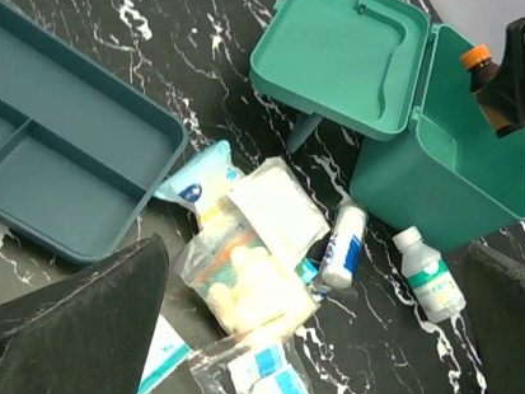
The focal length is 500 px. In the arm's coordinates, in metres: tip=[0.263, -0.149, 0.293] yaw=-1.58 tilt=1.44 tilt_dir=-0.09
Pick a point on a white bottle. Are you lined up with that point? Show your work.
White bottle: pixel (432, 284)
Spot straight below the gripper: (104, 387)
Error right in the picture ≈ 0.288 m
Error up in the picture ≈ 0.123 m
Picture right, in the arm's axes = (cos(yaw), sin(yaw)) = (cos(-1.58), sin(-1.58)) = (-0.009, -1.000)
Picture up, in the arm's axes = (-sin(yaw), cos(yaw)) = (1.000, -0.009)
Move = error right * picture right + error up * picture up = 0.288 * (-0.009, -1.000) + 0.123 * (1.000, -0.009) = (0.120, -0.289) m
Goal = tip + move = (0.263, -0.149) + (0.120, -0.289) = (0.383, -0.438) m
Length of the move = sqrt(0.120^2 + (-0.289)^2) = 0.313 m
Lined up (within 0.02 m)? 0.313 >= 0.02, so no
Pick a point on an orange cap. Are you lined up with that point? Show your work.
Orange cap: pixel (477, 55)
Spot straight below the gripper: (104, 387)
Error right in the picture ≈ 0.271 m
Error up in the picture ≈ 0.338 m
Picture right, in the arm's axes = (cos(yaw), sin(yaw)) = (cos(-1.58), sin(-1.58)) = (-0.009, -1.000)
Picture up, in the arm's axes = (-sin(yaw), cos(yaw)) = (1.000, -0.009)
Move = error right * picture right + error up * picture up = 0.271 * (-0.009, -1.000) + 0.338 * (1.000, -0.009) = (0.336, -0.274) m
Goal = tip + move = (0.263, -0.149) + (0.336, -0.274) = (0.599, -0.423) m
Length of the move = sqrt(0.336^2 + (-0.274)^2) = 0.434 m
Lined up (within 0.02 m)? 0.434 >= 0.02, so no
